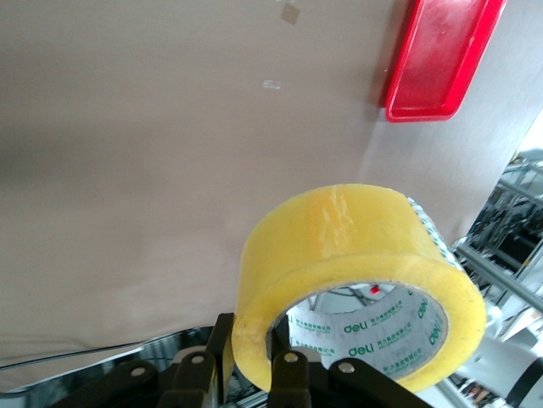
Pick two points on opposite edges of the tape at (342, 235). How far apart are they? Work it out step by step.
Actual size ~ 9.3 cm
Opposite edges: (239, 286), (476, 289)
Size in pixels = sqrt((476 - 239)**2 + (289 - 286)**2) = 237 px
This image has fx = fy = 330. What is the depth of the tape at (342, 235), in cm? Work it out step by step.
Distance = focal length * actual size / size in pixels = 330 * 9.3 / 237 = 12.9 cm
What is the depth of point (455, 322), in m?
0.136
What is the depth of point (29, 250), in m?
0.529
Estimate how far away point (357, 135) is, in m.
0.762
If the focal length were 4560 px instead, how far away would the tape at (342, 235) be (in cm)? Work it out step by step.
Distance = focal length * actual size / size in pixels = 4560 * 9.3 / 237 = 178.9 cm
